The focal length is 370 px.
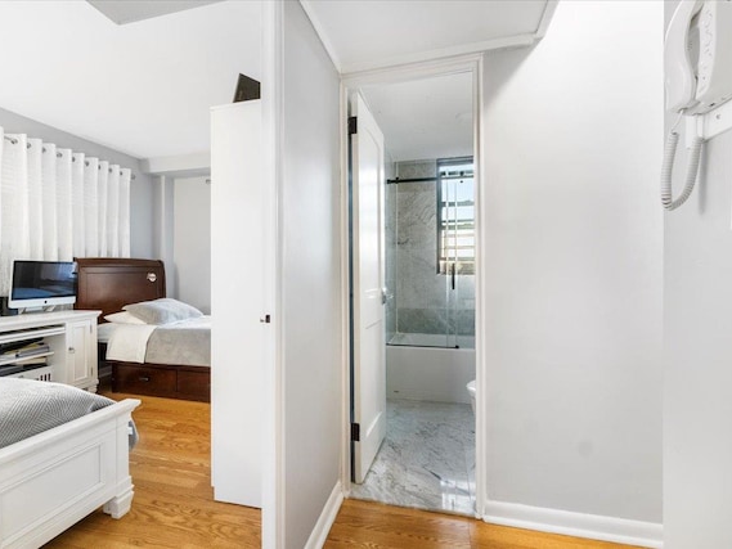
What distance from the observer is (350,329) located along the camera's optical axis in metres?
1.99

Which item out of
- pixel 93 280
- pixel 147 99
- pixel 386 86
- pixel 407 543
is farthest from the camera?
pixel 93 280

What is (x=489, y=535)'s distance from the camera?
1677mm

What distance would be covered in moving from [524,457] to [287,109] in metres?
1.81

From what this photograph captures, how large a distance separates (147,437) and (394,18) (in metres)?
2.89

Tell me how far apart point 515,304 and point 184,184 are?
465 centimetres

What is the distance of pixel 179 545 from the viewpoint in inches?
60.8

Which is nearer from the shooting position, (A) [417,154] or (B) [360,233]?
(B) [360,233]

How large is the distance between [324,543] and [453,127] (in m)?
2.99

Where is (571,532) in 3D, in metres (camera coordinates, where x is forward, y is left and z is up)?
(1.70, -0.92, -1.16)

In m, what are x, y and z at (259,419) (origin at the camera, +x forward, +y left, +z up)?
(1.79, 0.53, -0.71)

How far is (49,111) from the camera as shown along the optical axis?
10.5ft

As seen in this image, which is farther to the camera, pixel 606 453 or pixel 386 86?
pixel 386 86

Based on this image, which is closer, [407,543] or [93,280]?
[407,543]

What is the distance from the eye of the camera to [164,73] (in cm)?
267

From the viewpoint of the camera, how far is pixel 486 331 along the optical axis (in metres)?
1.80

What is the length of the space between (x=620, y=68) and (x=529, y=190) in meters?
0.62

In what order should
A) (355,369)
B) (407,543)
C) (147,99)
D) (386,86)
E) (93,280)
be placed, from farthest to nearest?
(93,280) → (147,99) → (386,86) → (355,369) → (407,543)

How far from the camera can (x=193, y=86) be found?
2883 mm

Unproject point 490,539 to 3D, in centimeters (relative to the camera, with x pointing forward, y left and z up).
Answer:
(165, -55, -117)

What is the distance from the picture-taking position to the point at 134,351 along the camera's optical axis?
10.9 feet

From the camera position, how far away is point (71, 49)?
232cm

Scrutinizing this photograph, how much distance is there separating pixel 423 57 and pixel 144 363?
332 centimetres
